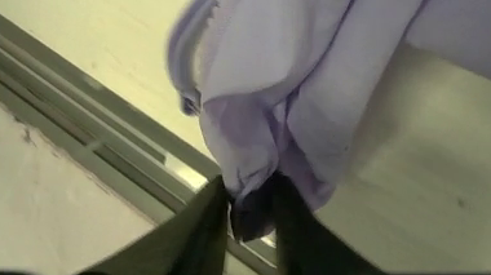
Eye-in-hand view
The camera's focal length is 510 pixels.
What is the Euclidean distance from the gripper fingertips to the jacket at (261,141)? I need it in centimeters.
2.7
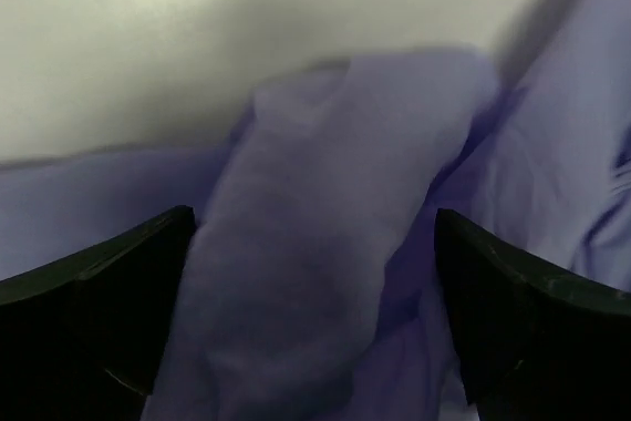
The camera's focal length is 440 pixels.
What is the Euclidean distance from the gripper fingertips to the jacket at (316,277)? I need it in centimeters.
4.0
